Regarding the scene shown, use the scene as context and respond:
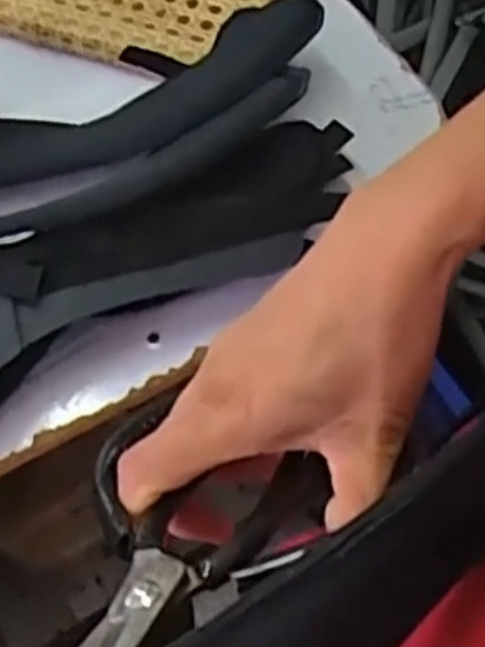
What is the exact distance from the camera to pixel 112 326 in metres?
0.669

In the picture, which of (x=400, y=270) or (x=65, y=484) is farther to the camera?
(x=65, y=484)

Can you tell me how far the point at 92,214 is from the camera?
65.1 centimetres

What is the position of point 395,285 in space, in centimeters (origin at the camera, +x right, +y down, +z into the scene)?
(5.2, -1.3, 32.0)

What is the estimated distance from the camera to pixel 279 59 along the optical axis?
2.406 feet

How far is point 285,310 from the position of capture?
32.5 centimetres

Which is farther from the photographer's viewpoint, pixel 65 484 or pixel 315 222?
pixel 65 484

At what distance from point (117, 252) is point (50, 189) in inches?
4.08

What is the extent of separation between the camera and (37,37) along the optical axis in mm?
796

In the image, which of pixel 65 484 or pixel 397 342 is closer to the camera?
pixel 397 342

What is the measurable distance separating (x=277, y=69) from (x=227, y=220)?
0.144 m

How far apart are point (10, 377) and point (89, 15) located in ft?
1.148

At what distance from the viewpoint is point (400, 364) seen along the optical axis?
1.066 feet

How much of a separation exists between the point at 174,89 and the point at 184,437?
47.4 cm

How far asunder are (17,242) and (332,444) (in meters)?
0.371

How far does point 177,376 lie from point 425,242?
36.7 centimetres

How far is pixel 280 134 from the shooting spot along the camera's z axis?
28.42 inches

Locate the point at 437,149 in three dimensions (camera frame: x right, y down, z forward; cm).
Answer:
(7.2, -6.5, 34.7)

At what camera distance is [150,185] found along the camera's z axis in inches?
26.35

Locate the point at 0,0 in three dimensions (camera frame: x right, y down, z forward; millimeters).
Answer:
(-216, -288, 804)

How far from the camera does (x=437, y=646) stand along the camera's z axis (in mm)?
333

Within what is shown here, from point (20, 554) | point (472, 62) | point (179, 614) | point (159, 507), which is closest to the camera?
point (179, 614)

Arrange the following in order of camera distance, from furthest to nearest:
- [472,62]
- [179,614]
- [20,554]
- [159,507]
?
[20,554], [472,62], [159,507], [179,614]
